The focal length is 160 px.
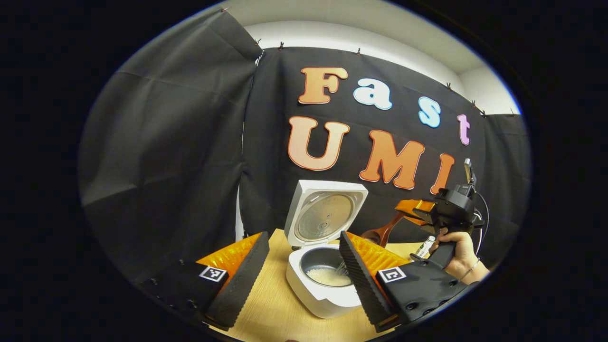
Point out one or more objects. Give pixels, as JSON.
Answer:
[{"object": "open cooker", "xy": [322, 290]}]

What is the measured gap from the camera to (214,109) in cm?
57.6

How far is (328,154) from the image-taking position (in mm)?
800

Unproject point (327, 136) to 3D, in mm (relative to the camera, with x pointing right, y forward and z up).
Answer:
(135, 794, 215)

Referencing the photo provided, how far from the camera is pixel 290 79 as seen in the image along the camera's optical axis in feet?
2.613

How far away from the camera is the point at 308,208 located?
1.159 ft

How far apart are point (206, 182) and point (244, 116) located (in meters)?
0.505

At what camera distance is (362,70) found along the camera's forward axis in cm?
70.0

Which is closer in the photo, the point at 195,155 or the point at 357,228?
the point at 195,155

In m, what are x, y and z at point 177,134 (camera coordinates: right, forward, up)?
(-0.463, 0.407, 0.155)

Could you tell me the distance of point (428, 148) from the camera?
667 millimetres

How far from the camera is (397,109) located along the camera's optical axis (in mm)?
689

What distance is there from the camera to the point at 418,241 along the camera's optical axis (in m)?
0.711

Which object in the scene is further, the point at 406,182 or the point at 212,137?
the point at 406,182

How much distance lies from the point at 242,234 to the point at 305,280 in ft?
2.868

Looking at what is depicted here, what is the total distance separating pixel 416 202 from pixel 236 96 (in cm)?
94.1

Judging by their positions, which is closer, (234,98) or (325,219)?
(325,219)

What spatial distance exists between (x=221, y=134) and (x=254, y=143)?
0.775 feet
